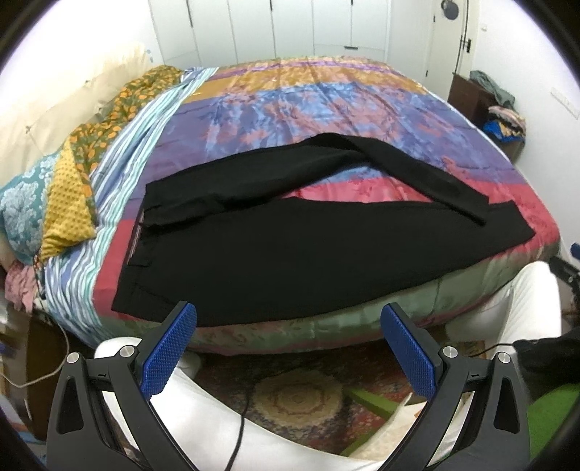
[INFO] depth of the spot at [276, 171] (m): 0.451
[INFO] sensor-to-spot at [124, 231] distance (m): 0.408
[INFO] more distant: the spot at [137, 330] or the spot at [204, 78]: spot at [204, 78]
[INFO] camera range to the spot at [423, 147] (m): 0.505
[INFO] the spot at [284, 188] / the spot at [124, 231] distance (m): 0.372
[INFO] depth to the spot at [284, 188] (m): 0.427
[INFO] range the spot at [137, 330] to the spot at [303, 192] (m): 0.418
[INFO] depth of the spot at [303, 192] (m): 0.431
